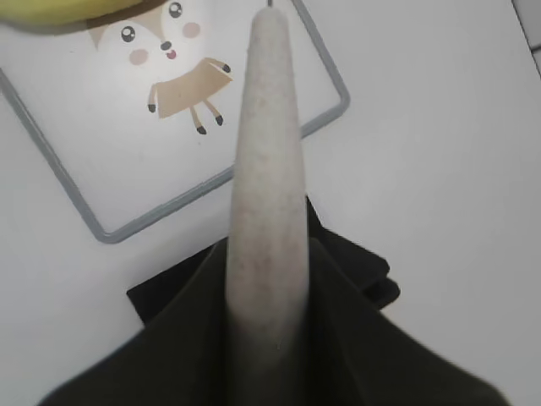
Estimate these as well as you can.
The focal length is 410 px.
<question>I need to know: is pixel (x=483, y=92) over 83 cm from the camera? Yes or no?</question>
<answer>no</answer>
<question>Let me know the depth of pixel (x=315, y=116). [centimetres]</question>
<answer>The estimated depth of pixel (x=315, y=116) from the camera is 32.5 cm.</answer>
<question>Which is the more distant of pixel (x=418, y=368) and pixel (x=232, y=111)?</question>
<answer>Checking pixel (x=418, y=368) against pixel (x=232, y=111), the farther from the camera turns out to be pixel (x=232, y=111).</answer>
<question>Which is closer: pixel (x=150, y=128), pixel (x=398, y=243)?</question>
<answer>Of the two, pixel (x=150, y=128) and pixel (x=398, y=243), the one nearest the camera is pixel (x=150, y=128).</answer>
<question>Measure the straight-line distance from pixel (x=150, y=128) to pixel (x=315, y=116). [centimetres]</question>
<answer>The direct distance between pixel (x=150, y=128) and pixel (x=315, y=116) works out to 12.5 cm.</answer>
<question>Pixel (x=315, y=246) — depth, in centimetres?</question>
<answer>The depth of pixel (x=315, y=246) is 11.1 cm.</answer>
